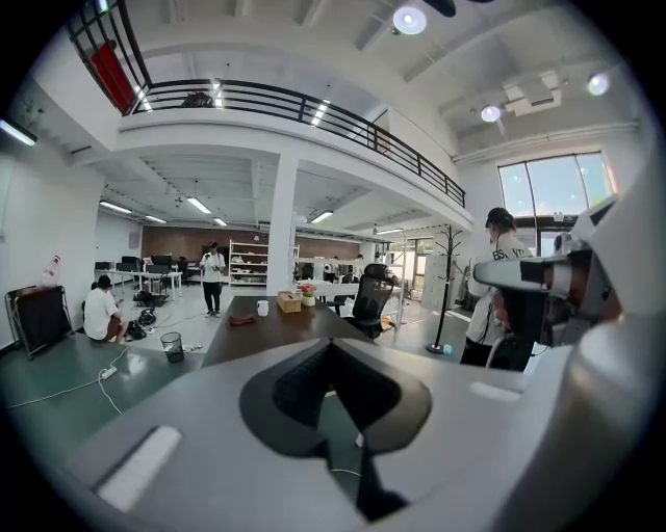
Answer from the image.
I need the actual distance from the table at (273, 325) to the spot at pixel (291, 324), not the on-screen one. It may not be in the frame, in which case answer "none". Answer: roughly 11 centimeters
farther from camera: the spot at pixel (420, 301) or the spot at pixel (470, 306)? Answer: The spot at pixel (420, 301) is more distant.
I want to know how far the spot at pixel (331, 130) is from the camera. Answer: Roughly 186 centimeters from the viewpoint.
